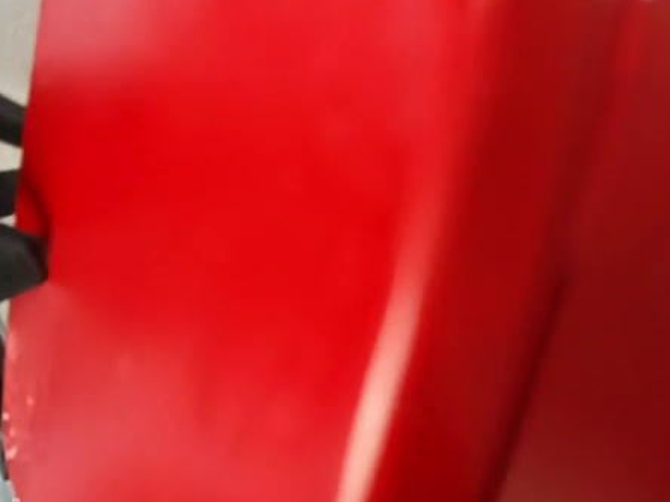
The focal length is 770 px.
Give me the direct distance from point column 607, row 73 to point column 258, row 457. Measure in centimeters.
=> 6.3 cm
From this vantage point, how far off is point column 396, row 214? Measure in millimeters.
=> Close to 77 mm.
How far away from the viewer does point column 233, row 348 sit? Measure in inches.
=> The camera is 4.1 in from point column 233, row 348.
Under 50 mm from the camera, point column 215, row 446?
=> no
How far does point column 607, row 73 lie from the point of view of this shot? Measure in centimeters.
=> Its depth is about 7.5 cm.
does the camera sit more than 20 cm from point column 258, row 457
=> no
